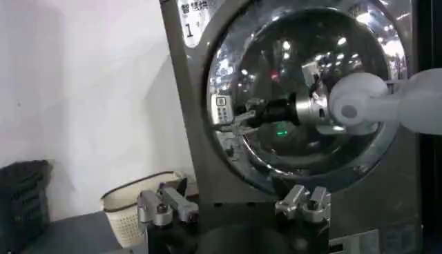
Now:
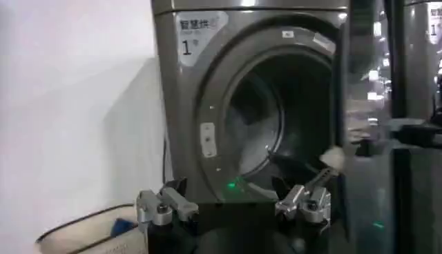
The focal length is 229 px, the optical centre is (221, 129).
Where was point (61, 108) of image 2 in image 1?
[108, 90]
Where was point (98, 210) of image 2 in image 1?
[146, 175]
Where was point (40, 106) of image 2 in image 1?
[93, 90]
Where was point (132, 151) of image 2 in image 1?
[170, 124]
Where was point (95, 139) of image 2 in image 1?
[138, 115]
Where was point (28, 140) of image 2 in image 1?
[88, 118]
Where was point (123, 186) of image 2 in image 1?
[165, 155]
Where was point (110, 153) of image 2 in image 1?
[152, 127]
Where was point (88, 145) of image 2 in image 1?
[133, 121]
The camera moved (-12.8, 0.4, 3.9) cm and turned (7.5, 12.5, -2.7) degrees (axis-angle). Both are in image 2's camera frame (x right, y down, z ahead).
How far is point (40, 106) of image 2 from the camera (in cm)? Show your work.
In image 1: (93, 90)
Lens distortion: small
Without the rotation = (93, 90) rotated by (-7.5, -12.5, 2.7) degrees = (22, 108)
Shift in x = 22 - 40 = -18 px
Pixels from centre = 22 - 221 = -199 px
Depth = (focal length * move right - pixels from centre * move ahead) / shift = (229 * (-12.8) - (-199) * 3.9) / (-18) = (-2931.2 - (-776.1)) / (-18) = -2155.1 / (-18) = 119.7 cm
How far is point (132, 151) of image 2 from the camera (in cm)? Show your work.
In image 1: (170, 124)
Lens distortion: small
Without the rotation = (170, 124) rotated by (-7.5, -12.5, 2.7) degrees = (113, 151)
Shift in x = 113 - 132 = -19 px
Pixels from centre = 113 - 221 = -108 px
Depth = (focal length * move right - pixels from centre * move ahead) / shift = (229 * (-12.8) - (-108) * 3.9) / (-19) = (-2931.2 - (-421.2)) / (-19) = -2510 / (-19) = 132.1 cm
